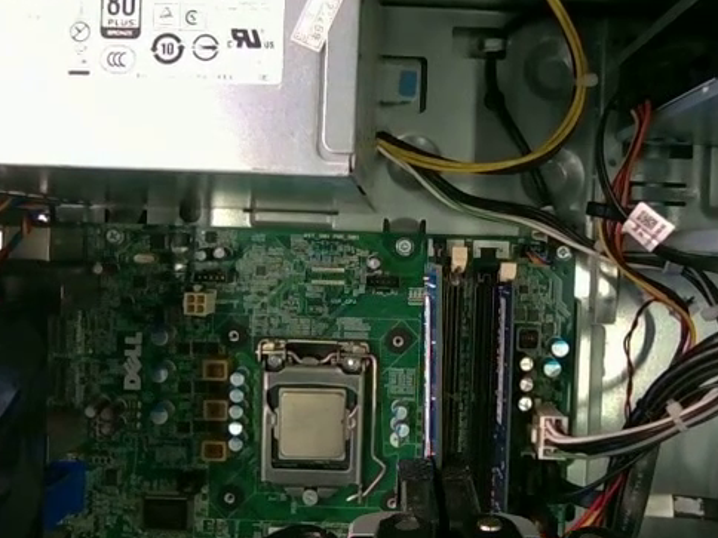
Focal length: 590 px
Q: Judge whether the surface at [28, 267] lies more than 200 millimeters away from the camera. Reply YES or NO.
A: YES
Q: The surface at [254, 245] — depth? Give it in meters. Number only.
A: 0.27
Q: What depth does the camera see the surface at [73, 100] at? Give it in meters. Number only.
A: 0.13
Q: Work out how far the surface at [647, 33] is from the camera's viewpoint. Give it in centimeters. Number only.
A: 23
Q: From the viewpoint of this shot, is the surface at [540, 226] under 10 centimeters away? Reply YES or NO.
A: NO
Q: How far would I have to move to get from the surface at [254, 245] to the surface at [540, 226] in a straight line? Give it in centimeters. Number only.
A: 13
